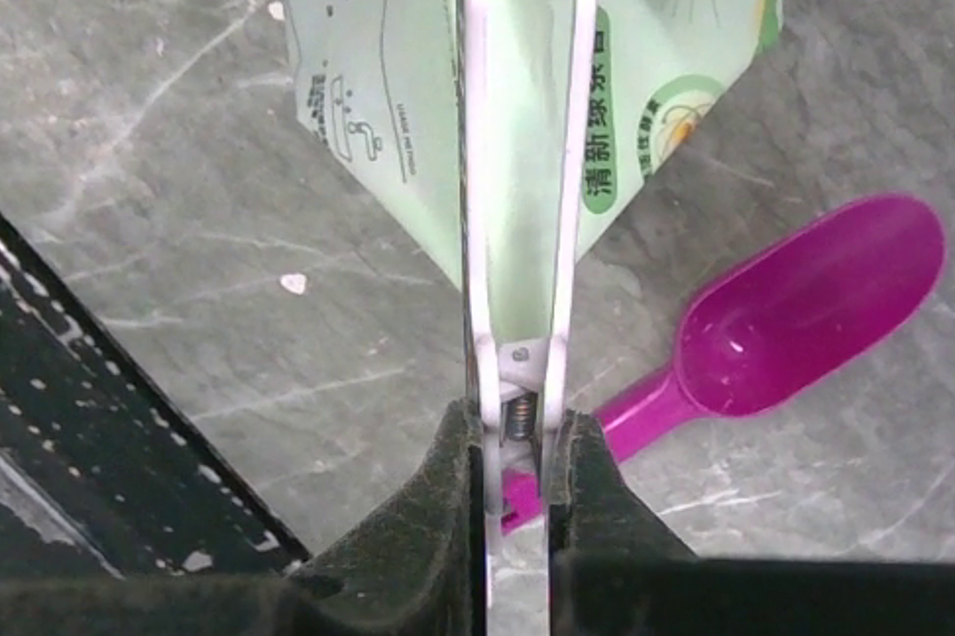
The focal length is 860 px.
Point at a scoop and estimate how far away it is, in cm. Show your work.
Location: (826, 293)
Edge pixels: (733, 268), (807, 386)
Span in the image = √((807 - 733)² + (386 - 268)²) = 139 px
Real span ≈ 5.8 cm
Distance from the camera = focal length × real span / span in the image = 860 × 5.8 / 139 = 35.9 cm
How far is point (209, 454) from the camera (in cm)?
37.0
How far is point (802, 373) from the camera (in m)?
0.356
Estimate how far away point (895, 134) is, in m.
0.380
